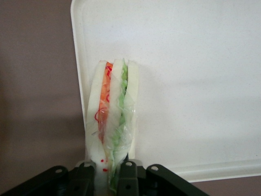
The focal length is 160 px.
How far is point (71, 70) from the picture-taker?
21.0 cm

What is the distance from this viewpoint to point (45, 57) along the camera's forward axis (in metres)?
0.207

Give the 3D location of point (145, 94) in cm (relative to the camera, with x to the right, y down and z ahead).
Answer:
(1.8, -0.8, 21.4)

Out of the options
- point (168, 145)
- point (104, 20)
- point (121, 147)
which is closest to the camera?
point (121, 147)

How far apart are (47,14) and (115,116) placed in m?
0.169

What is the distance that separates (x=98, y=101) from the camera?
143mm

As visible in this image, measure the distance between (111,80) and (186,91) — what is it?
4.38 inches

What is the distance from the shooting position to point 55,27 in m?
0.203

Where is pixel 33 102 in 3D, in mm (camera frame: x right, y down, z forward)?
(-133, 2, 213)

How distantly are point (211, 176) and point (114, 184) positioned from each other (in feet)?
0.584

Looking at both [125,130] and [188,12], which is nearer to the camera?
[125,130]

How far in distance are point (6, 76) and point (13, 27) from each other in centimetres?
6.5

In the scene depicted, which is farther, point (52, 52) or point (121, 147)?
point (52, 52)

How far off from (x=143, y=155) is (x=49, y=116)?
0.142 metres

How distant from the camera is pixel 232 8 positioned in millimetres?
205

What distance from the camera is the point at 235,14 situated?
0.677 feet

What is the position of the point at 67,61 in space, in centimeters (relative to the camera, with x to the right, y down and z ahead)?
(-8.5, -5.1, 20.9)

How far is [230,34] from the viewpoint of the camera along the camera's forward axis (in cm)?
20.9

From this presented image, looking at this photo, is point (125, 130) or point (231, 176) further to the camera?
point (231, 176)

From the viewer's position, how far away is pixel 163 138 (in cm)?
22.2

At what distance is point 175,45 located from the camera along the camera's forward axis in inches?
8.21

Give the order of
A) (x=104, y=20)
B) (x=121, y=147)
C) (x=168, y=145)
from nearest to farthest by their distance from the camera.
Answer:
(x=121, y=147) < (x=104, y=20) < (x=168, y=145)

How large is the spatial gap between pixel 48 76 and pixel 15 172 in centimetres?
14.5
